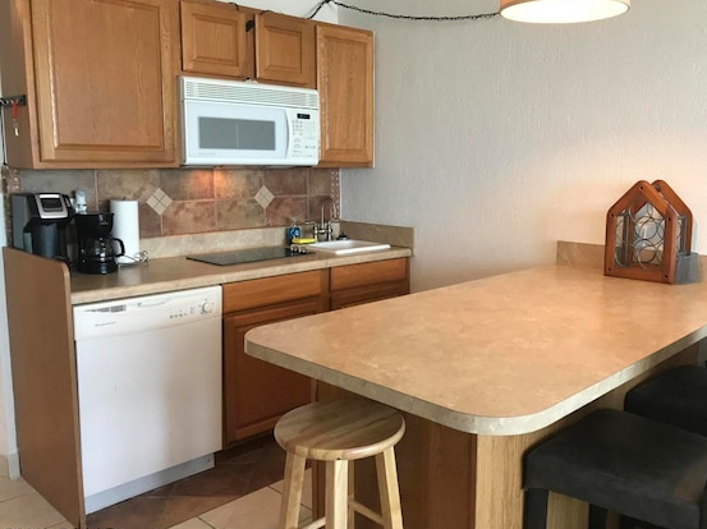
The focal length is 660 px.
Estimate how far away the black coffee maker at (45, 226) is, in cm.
262.1
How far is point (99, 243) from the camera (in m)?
2.732
